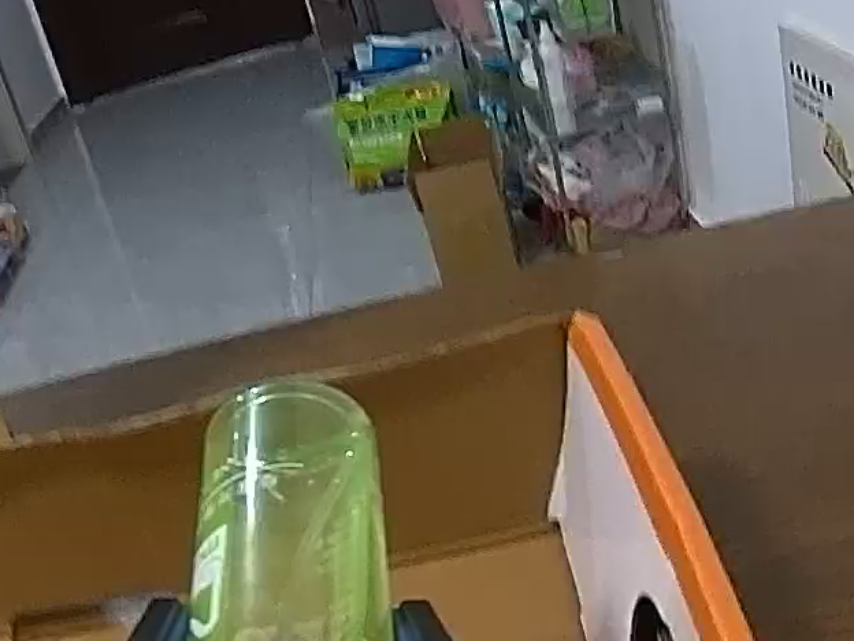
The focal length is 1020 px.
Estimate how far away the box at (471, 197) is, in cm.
201.5
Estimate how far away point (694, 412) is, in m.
0.322
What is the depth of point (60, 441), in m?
0.283
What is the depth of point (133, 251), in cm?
288.4
